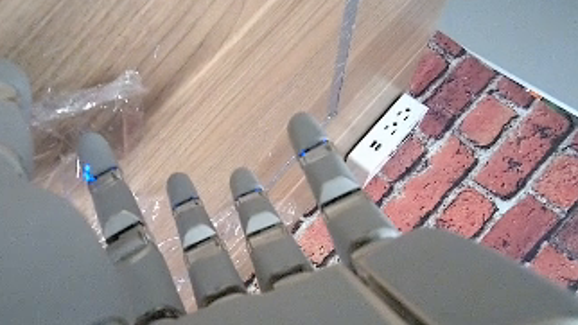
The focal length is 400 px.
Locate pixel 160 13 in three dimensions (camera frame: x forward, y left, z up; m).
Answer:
(0.180, 0.059, 0.063)

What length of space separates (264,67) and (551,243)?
0.628m

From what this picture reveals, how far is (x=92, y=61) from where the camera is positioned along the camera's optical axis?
0.529 feet

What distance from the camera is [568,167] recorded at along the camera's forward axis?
2.570 feet

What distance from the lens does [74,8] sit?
0.463 ft

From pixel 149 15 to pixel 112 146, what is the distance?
65 millimetres

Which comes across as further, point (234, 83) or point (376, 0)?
point (376, 0)

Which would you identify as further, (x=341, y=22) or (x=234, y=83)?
(x=341, y=22)

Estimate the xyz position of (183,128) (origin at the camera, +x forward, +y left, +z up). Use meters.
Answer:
(0.252, 0.068, 0.020)

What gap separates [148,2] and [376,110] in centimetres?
53.1

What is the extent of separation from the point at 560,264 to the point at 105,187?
0.760m

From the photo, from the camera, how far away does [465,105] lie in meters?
0.823

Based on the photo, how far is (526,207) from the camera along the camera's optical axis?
0.757 metres

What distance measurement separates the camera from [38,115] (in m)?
0.146

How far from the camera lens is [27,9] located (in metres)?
0.125

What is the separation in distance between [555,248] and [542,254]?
2.0 cm

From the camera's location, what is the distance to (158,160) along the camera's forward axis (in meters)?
0.247

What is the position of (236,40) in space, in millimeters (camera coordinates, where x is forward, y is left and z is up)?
(244, 33, 66)

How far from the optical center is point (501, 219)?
29.42 inches

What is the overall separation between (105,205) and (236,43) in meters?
0.142
